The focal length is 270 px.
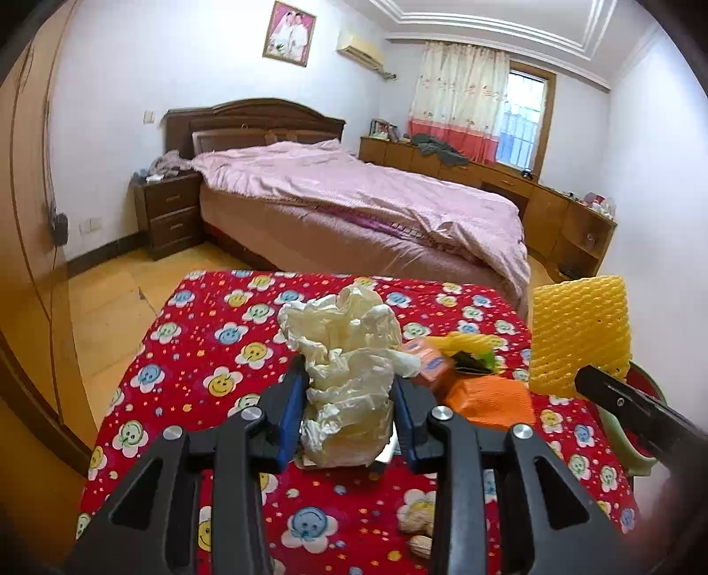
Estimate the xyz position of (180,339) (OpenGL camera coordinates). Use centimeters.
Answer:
(-20.2, -5.6, -27.5)

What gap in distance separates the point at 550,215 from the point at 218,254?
309.8cm

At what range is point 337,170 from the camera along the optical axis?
70.63 inches

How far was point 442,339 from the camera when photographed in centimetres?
25.9

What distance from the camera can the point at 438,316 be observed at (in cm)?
38.7

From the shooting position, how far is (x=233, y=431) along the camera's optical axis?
0.065m

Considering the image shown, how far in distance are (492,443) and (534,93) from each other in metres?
3.999

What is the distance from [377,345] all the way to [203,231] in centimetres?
191.4

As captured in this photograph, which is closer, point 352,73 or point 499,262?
point 499,262

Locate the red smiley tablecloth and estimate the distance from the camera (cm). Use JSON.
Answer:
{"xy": [199, 354], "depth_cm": 26.4}

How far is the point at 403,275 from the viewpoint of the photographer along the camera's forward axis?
957mm

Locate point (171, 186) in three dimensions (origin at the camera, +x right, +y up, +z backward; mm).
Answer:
(-1102, 655, -1323)

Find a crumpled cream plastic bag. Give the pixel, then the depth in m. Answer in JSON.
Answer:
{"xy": [349, 371], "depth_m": 0.096}

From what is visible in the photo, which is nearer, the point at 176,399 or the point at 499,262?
the point at 176,399

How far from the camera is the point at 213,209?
147.5 cm

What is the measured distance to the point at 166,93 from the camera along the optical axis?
1173mm

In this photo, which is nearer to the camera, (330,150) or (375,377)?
(375,377)

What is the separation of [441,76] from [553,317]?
12.755 ft

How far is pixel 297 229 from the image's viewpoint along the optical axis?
1151 millimetres
